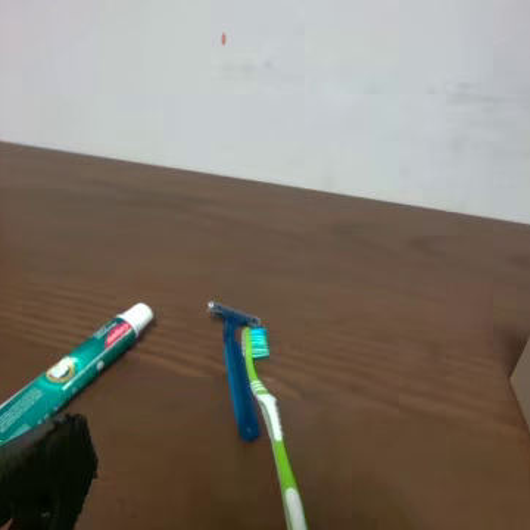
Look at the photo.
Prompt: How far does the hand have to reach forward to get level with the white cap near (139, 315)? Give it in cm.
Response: 22 cm.

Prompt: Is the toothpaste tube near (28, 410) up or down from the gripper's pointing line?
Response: Down.

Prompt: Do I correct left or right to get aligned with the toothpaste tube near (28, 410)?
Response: Left.

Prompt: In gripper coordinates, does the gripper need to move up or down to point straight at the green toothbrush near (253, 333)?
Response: Down.

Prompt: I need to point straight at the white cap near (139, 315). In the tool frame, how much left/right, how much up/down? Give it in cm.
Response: Left 12 cm; down 11 cm.

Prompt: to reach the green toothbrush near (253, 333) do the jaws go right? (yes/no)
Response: No.

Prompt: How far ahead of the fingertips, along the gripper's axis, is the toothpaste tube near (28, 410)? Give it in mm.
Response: 139 mm.

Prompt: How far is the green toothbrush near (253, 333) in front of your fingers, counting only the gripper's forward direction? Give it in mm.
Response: 228 mm.

